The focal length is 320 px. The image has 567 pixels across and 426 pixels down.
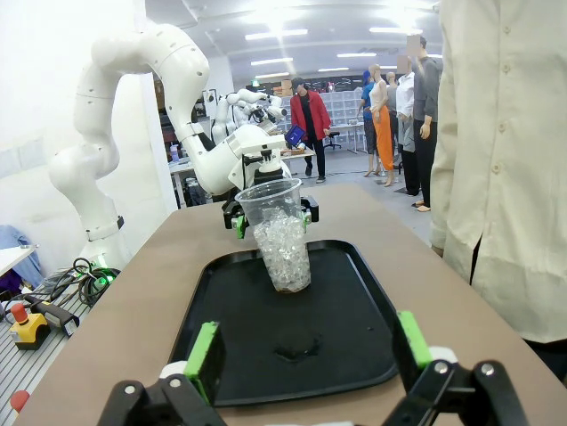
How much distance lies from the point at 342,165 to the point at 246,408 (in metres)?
5.214

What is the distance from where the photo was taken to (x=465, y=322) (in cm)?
30.4

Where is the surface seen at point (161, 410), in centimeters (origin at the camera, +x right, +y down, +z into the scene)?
(-4.0, 6.4, 8.7)

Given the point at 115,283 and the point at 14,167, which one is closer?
the point at 115,283

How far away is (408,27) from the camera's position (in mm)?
4478

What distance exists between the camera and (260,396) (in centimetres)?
26.5

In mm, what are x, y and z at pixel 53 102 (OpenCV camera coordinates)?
(-1476, -725, 1643)

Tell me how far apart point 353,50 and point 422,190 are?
3325 millimetres

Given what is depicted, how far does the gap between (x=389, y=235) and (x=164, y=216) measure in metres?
1.664

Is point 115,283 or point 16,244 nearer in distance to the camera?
point 115,283

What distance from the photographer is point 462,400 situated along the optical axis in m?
0.083

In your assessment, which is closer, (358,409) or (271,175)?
(358,409)

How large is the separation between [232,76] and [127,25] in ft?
12.957

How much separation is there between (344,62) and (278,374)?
590.6 centimetres

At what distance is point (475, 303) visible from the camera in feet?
1.072

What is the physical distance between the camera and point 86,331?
396 mm

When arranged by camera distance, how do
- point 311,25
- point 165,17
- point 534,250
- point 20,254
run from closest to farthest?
point 534,250 → point 20,254 → point 165,17 → point 311,25

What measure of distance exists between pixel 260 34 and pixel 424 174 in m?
3.277

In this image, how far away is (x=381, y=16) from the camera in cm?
418.5

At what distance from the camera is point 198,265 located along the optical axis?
57.3 cm

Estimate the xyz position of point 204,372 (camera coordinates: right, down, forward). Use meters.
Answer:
(-0.029, 0.059, 0.109)

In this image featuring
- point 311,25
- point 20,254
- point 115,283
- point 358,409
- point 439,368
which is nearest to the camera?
point 439,368

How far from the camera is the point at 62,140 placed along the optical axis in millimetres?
1732
